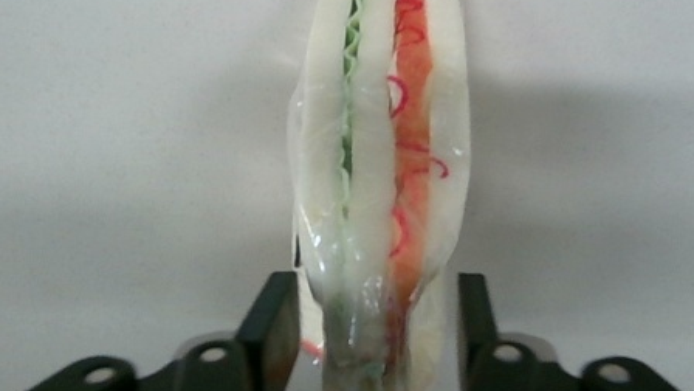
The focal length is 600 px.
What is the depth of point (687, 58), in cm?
24.0
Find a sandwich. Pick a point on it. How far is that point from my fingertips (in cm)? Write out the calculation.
Where the fingertips would meet: at (381, 301), depth ≈ 16.3 cm
Sandwich: at (383, 180), depth ≈ 16.3 cm
Ahead = object depth − fingertip depth = 16.3 − 16.3 = 0.0 cm
Right of the fingertips ≈ 0.1 cm
Down from the fingertips ≈ -3.3 cm
Total distance = √(ahead² + right² + down²) = √(0.0² + 0.1² + (-3.3)²) = 3.3 cm
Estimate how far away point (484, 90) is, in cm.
23.6
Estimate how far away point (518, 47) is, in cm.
23.4
